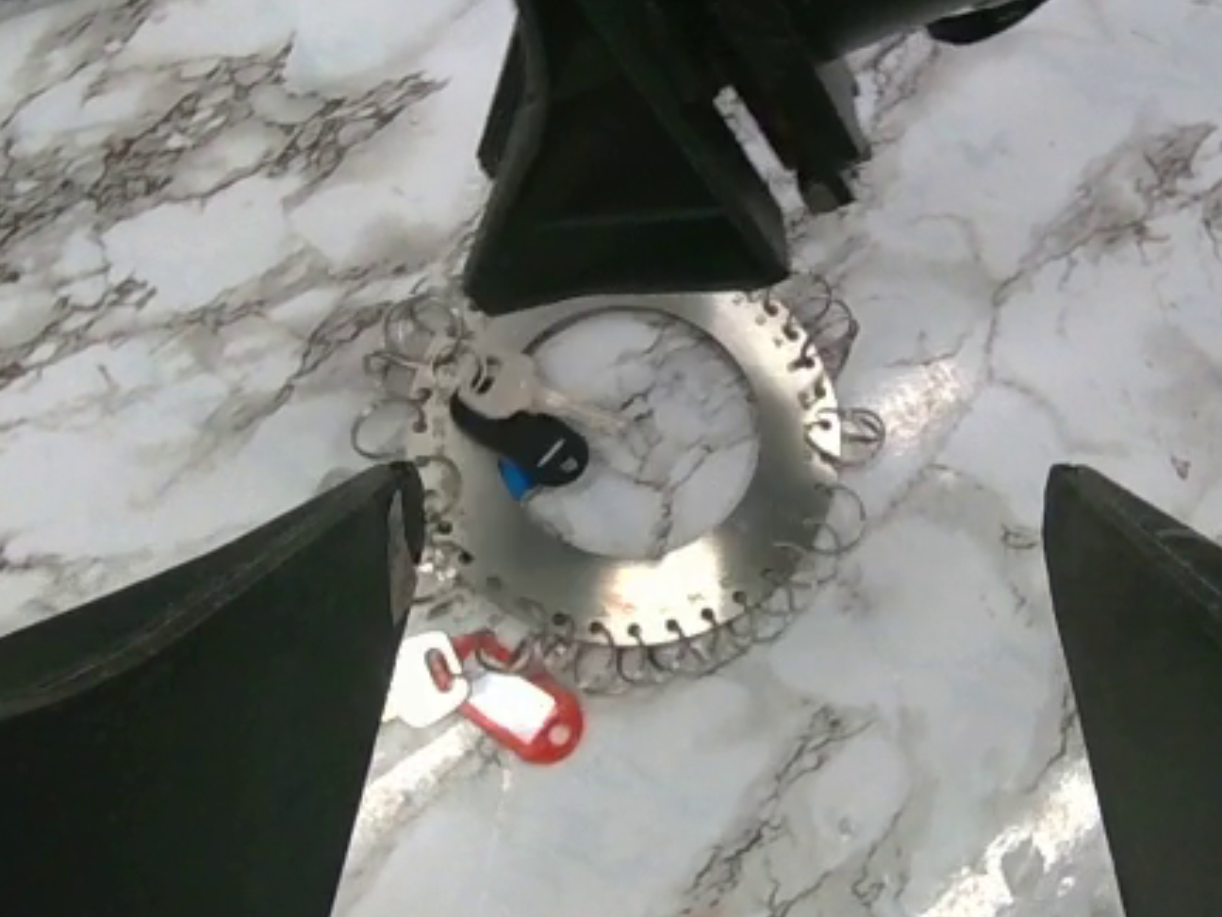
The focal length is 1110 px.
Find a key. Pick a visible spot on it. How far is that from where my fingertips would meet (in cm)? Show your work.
Where the fingertips would meet: at (729, 496), depth ≈ 14.9 cm
Key: at (425, 689), depth ≈ 32.5 cm
Forward = object depth - fingertip depth = 32.5 - 14.9 = 17.6 cm
Right of the fingertips ≈ -9.7 cm
Down from the fingertips ≈ 7.9 cm
Distance = sqrt(forward^2 + right^2 + down^2) = sqrt(17.6^2 + (-9.7)^2 + 7.9^2) = 21.6 cm
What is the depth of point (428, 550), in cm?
34.1
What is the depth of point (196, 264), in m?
0.364
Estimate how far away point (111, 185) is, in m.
0.370
